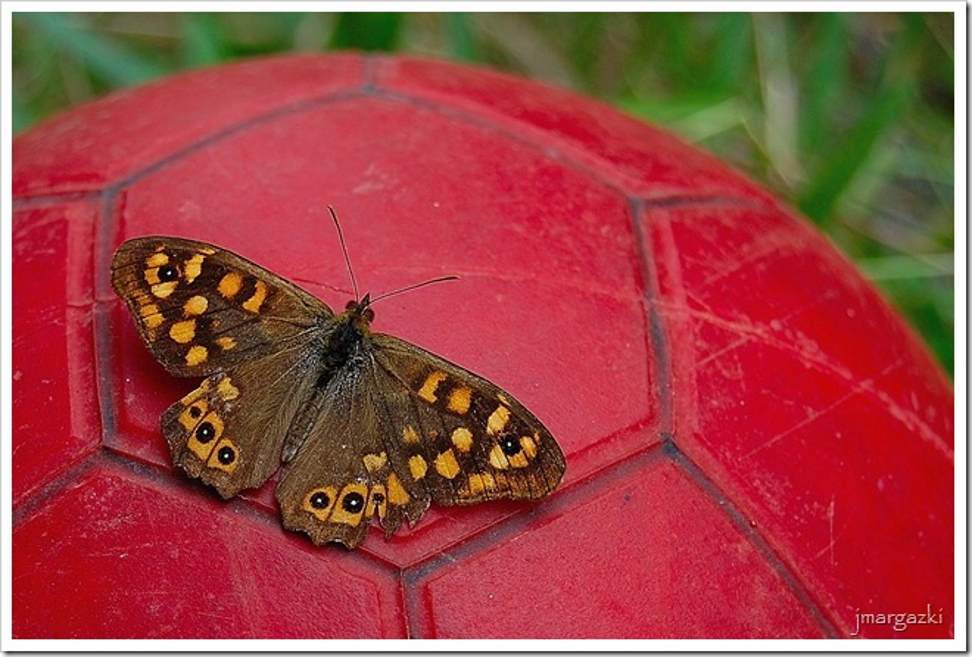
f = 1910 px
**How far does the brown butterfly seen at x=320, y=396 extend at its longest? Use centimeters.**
Around 4.1 cm long.

